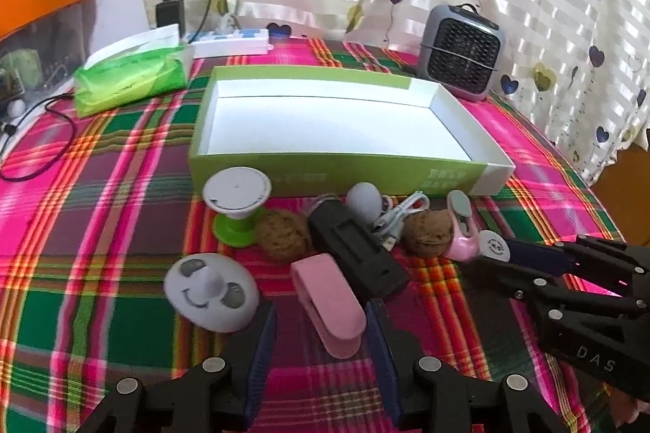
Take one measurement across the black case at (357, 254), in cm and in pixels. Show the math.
Actual size ≈ 6.4 cm
Edges: (315, 204), (393, 297)
Size in the image = sqrt((393 - 315)^2 + (297 - 204)^2) = 121 px
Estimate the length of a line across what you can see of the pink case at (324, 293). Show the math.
Actual size ≈ 5.0 cm
Edges: (305, 258), (356, 351)
Size in the image = sqrt((356 - 305)^2 + (351 - 258)^2) = 106 px
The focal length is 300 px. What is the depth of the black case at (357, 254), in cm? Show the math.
Distance = focal length * actual size / size in the image = 300 * 6.4 / 121 = 15.9 cm
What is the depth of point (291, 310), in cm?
14.2
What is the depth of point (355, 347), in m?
0.129
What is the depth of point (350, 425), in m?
0.110
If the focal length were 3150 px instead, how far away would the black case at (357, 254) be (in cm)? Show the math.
Distance = focal length * actual size / size in the image = 3150 * 6.4 / 121 = 166.6 cm
